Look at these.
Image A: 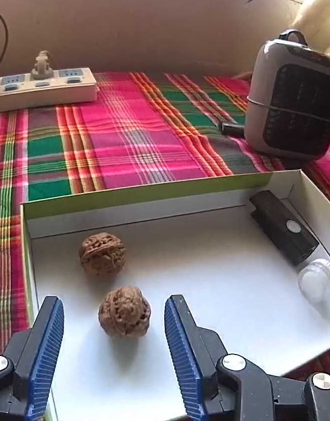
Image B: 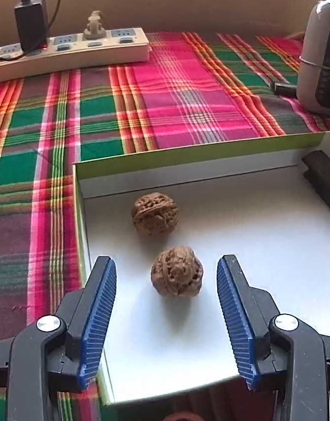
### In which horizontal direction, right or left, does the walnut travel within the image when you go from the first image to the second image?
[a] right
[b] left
[a] right

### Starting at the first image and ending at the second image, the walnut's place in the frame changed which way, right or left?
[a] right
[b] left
[a] right

